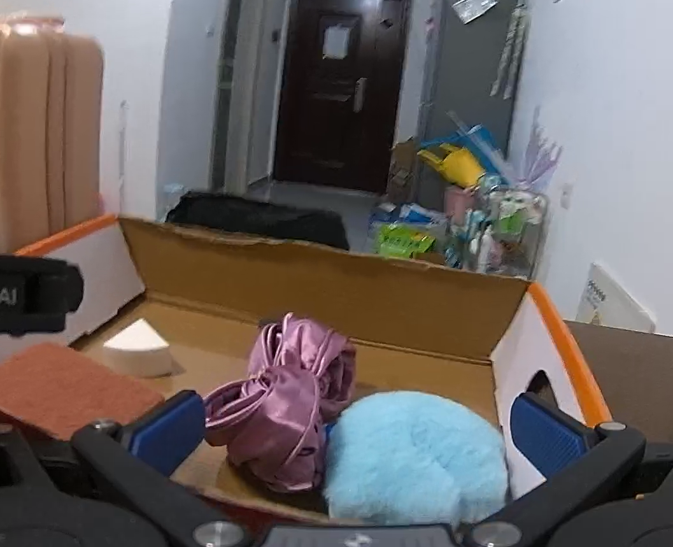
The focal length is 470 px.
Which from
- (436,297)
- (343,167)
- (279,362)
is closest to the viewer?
(279,362)

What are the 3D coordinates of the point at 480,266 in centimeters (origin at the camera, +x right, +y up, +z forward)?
(58.0, 3.0, 185.9)

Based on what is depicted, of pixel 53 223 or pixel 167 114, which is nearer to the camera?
pixel 53 223

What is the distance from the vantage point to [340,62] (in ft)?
13.859

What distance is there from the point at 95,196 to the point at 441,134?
2.518m

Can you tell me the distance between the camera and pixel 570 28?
5.210 ft

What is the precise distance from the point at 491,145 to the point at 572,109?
0.781 m

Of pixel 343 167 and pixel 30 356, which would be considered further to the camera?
pixel 343 167

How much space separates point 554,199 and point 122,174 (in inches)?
91.06

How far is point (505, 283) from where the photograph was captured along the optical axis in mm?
311

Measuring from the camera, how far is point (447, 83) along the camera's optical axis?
2.589 m

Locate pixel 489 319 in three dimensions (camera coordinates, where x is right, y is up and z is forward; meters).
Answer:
(0.107, -0.032, 0.320)

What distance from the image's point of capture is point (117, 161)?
2.550 metres

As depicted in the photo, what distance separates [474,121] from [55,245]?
8.903 feet

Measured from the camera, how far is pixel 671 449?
74 mm

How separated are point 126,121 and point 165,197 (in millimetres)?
525

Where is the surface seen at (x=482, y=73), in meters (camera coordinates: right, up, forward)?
(0.848, 1.187, 2.532)

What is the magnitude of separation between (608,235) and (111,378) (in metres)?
1.305

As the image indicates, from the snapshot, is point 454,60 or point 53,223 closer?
point 53,223

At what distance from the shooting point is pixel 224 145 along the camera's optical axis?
3.651 meters

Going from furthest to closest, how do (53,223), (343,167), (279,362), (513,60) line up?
1. (343,167)
2. (513,60)
3. (53,223)
4. (279,362)

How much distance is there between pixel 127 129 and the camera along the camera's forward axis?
97.58 inches

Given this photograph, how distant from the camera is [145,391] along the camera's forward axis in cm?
21.1
